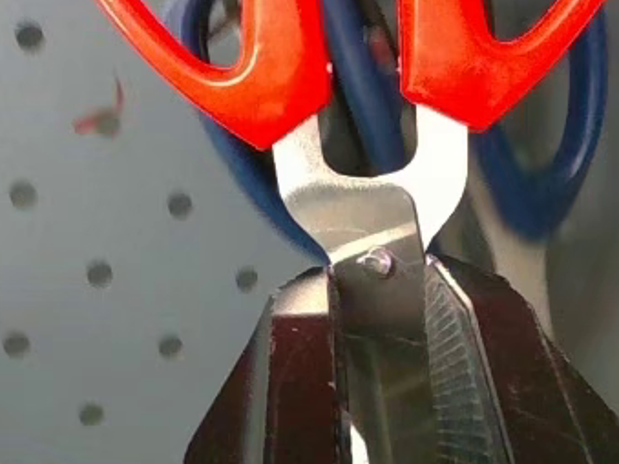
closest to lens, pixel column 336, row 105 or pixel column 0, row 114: pixel column 336, row 105
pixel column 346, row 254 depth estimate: 0.099 metres
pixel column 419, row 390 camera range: 0.103 metres
